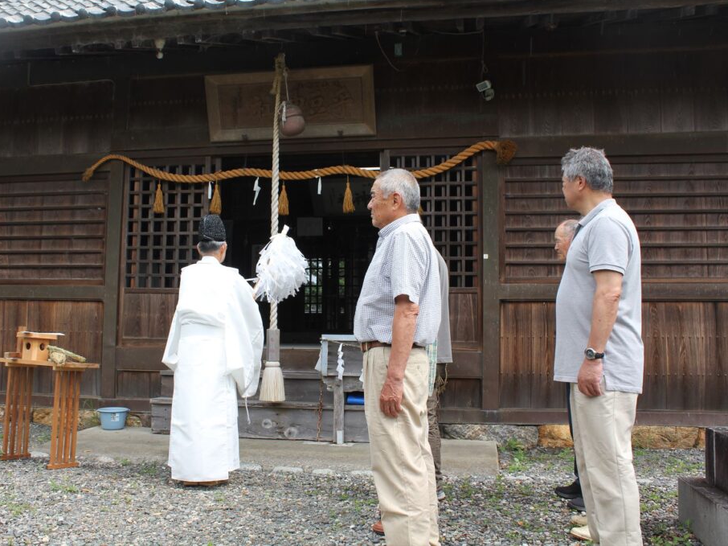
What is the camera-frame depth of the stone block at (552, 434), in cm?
590.2
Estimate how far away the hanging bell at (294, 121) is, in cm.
597.3
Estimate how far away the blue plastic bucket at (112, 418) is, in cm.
629.7
